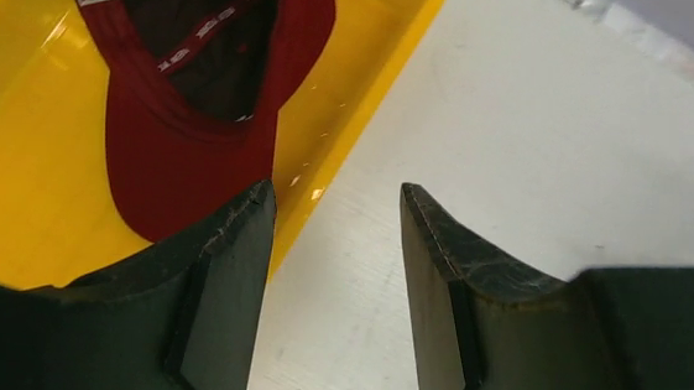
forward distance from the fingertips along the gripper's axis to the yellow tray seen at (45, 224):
8.6 cm
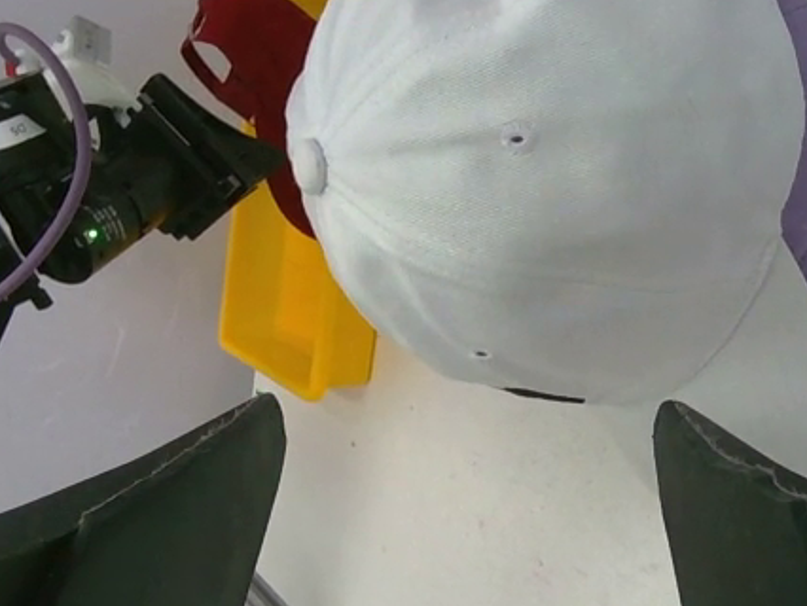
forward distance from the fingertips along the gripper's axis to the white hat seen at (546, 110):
7.7 cm
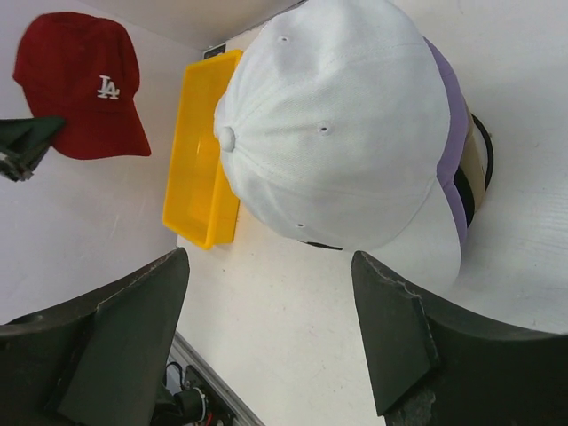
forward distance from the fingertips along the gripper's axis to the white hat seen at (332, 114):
8.7 cm
